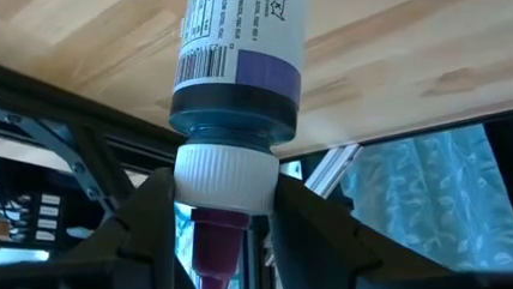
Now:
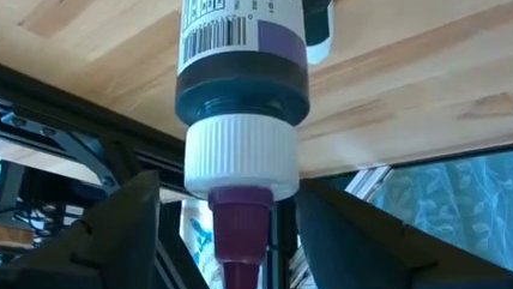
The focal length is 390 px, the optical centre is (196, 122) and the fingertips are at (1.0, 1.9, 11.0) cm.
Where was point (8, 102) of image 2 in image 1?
out of view
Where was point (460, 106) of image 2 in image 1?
[424, 82]
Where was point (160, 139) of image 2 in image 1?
[130, 123]
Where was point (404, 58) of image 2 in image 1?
[369, 35]
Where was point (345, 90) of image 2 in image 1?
[313, 69]
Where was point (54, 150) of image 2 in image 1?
[21, 138]
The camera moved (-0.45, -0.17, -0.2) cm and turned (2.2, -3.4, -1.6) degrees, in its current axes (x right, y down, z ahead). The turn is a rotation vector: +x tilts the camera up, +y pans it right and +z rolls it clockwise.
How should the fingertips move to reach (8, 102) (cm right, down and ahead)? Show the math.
Same point in image 1: out of view, so can't triangulate
Depth by eye ≈ 23.0 cm
Right of the camera = (x − centre x) × depth / focal length = (8 − 196) × 23.0 / 390 = -11.1 cm
Down from the camera = (y − centre y) × depth / focal length = (102 − 122) × 23.0 / 390 = -1.2 cm
Offset = (right, down, depth) − fingertips = (-11.1, -1.2, 23.0) − (1.0, 1.9, 11.0) = (-12.1, -3.1, 12.0) cm
Is that point where the fingertips would close? no
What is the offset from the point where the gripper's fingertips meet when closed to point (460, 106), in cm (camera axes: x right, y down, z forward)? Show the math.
Same point in image 1: (424, 82)
Lens distortion: small
With the camera's turn undone = (424, 82) rotated by (-2.2, 3.4, 1.6) degrees = (456, 103)
Disparity in x = 456 − 460 = -4 px, too small to triangulate
Depth by eye ≈ 24.7 cm
Right of the camera ≈ 17.0 cm
Down from the camera ≈ -1.1 cm
Offset = (right, down, depth) − fingertips = (17.0, -1.1, 24.7) − (1.0, 1.9, 11.0) = (16.0, -3.0, 13.7) cm
Is that point where the fingertips would close? no
